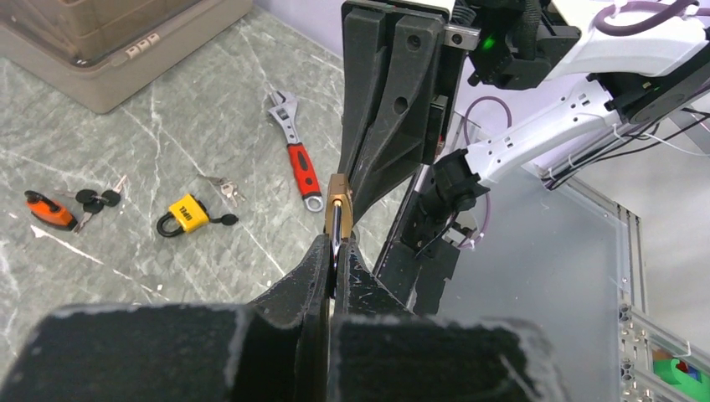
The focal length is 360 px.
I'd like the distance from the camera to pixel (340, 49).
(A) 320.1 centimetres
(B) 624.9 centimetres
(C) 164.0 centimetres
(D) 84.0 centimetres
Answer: D
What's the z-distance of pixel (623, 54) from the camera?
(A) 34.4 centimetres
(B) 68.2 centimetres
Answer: A
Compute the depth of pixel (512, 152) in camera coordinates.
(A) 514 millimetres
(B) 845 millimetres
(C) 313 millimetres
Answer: A
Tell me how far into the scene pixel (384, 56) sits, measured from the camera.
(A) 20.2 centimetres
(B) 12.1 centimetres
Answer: A
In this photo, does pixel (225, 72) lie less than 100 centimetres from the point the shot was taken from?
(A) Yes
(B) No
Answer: A
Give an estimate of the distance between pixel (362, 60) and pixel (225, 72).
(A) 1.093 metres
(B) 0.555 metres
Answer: B
